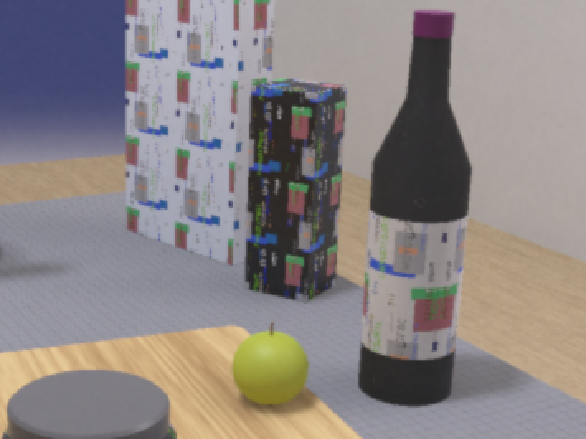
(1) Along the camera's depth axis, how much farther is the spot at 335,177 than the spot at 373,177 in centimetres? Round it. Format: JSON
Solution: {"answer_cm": 25}
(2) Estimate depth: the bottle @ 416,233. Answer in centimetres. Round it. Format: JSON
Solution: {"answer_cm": 86}
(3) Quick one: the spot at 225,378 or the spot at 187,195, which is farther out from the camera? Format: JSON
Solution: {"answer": "spot at 187,195"}
